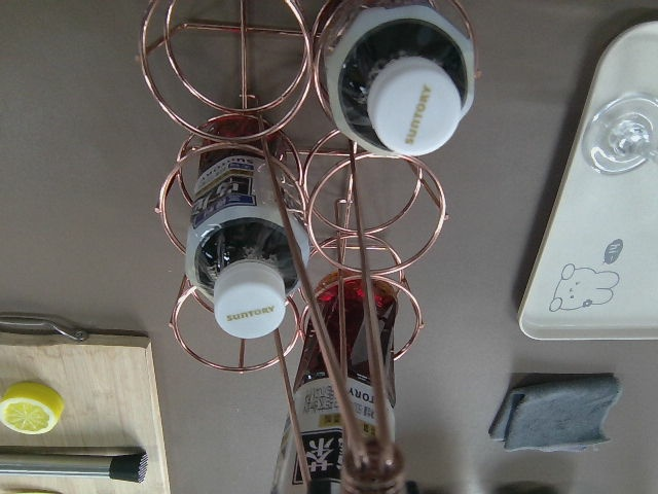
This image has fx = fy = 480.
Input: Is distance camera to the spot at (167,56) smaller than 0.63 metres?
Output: yes
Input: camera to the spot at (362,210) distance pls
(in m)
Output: 0.420 metres
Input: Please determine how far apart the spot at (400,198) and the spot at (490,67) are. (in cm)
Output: 12.5 centimetres
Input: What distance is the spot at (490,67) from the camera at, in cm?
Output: 36.3 centimetres
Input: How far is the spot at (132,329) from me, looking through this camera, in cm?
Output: 48.4 centimetres
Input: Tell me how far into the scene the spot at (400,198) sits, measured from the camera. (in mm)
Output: 420 millimetres
